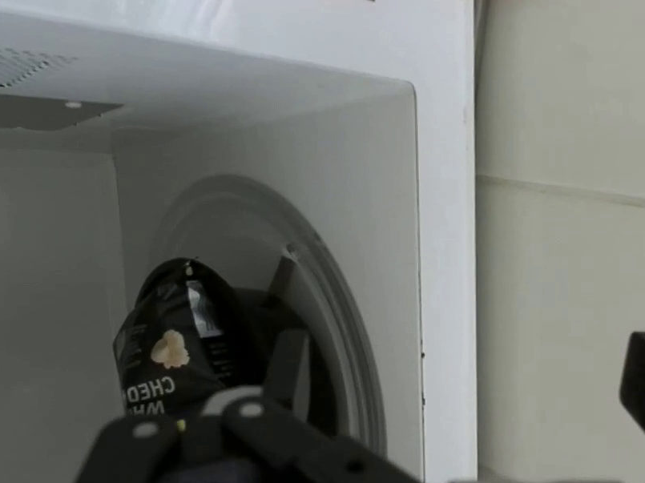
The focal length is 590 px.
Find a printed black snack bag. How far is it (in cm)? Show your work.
Pixel: (187, 341)
Edges: (117, 366), (242, 309)
Apparent span = sqrt((242 - 117)^2 + (366 - 309)^2) = 137 px
Real span ≈ 7.2 cm
Distance = focal length * real span / apparent span = 590 * 7.2 / 137 = 31.0 cm
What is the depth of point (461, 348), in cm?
29.4
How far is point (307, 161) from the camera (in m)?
0.320
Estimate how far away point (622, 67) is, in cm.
24.5
